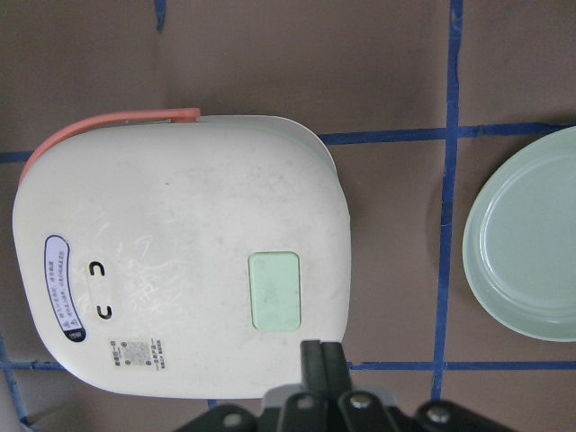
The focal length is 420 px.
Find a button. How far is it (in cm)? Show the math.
Pixel: (274, 270)
Opposite edges: (250, 291), (299, 291)
Size in pixels = 299 − 250 = 49 px
Physical size ≈ 2.5 cm
Distance from the camera = focal length × physical size ÷ size in pixels = 420 × 2.5 ÷ 49 = 21.4 cm
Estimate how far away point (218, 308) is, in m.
0.22
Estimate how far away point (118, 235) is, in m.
0.21
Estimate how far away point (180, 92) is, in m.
0.37
